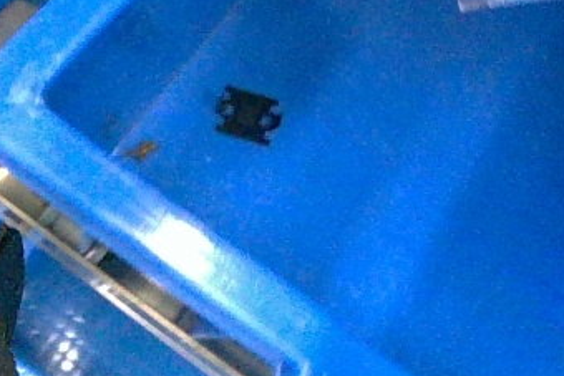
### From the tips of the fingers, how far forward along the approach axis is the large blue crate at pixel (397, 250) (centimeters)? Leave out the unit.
19.6

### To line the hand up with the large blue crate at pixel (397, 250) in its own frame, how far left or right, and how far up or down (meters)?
right by 0.070 / down by 0.176

